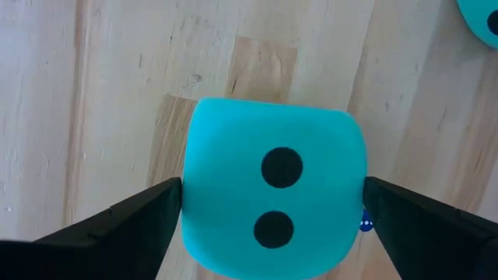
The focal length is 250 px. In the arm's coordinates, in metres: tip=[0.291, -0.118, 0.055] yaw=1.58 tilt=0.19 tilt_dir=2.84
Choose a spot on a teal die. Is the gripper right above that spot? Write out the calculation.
Teal die: pixel (275, 167)
Where the gripper would land: (274, 186)
Offset right in the image ≈ 0.000 m
Offset up in the image ≈ 0.010 m
Image right, in the arm's axes = (cos(yaw), sin(yaw)) = (cos(1.58), sin(1.58)) = (-0.009, 1.000)
Image up, in the arm's axes = (-sin(yaw), cos(yaw)) = (-1.000, -0.009)
Move = offset right · image right + offset up · image up = 0.000 · (-0.009, 1.000) + 0.010 · (-1.000, -0.009) = (-0.010, 0.000) m
Target = tip + move = (0.291, -0.118) + (-0.010, 0.000) = (0.281, -0.118) m
Distance to move = √((-0.010)² + 0.000²) = 0.010 m
Lined up (within 0.02 m)? 0.010 < 0.02, so yes
